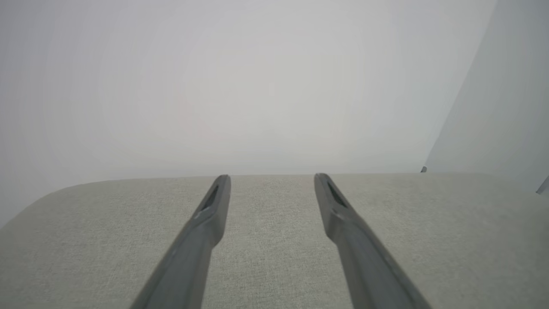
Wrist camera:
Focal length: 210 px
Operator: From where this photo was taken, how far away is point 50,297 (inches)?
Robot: Point 50,297 appears at a camera distance of 7.5 in.
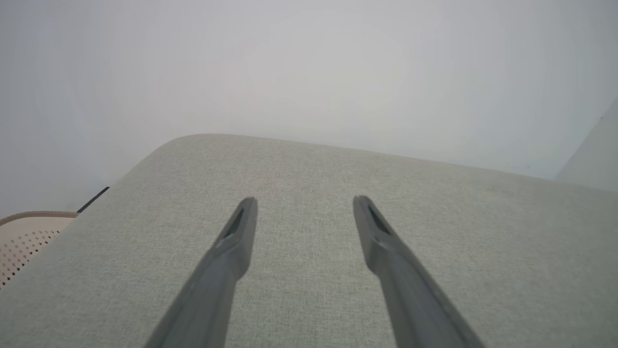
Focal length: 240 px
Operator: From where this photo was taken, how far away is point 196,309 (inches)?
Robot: Point 196,309 appears at a camera distance of 2.5 in.
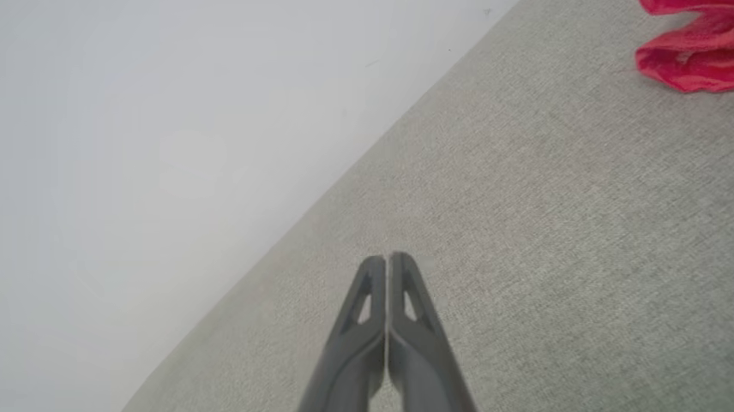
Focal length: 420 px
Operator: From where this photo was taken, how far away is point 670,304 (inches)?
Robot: Point 670,304 appears at a camera distance of 5.7 in.
